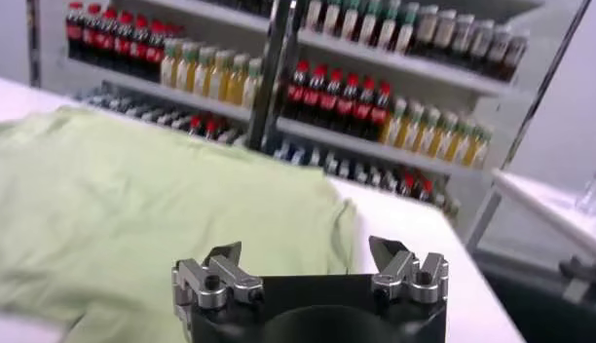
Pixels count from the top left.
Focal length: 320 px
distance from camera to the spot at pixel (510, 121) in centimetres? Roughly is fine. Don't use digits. one hundred twenty-five centimetres
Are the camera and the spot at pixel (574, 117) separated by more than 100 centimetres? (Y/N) Y
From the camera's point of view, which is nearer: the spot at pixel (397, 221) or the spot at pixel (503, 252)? the spot at pixel (397, 221)
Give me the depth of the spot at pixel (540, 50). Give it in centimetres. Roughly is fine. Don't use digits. one hundred seventeen centimetres
